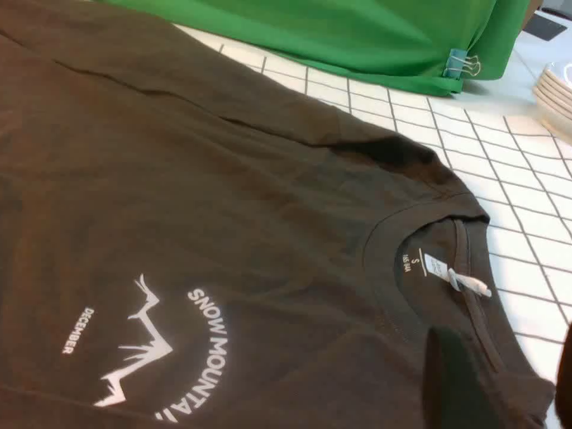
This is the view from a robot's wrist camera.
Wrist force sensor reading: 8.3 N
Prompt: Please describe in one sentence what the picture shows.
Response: A dark brown shirt with a white mountain graphic and lettering lies on a white surface marked with a black grid, with green fabric behind it.

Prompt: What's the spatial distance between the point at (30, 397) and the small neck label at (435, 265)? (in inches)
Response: 9.9 in

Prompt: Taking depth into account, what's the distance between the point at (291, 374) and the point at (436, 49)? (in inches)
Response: 17.8 in

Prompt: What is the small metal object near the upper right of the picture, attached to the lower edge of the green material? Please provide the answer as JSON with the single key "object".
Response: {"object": "binder clip"}

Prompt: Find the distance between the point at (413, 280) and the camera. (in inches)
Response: 13.7 in

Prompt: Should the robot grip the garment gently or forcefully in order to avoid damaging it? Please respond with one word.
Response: Gently

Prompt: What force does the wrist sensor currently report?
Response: The wrist sensor reports a force of 8.3 N.

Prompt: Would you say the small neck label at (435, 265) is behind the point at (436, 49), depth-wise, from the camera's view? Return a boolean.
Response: false

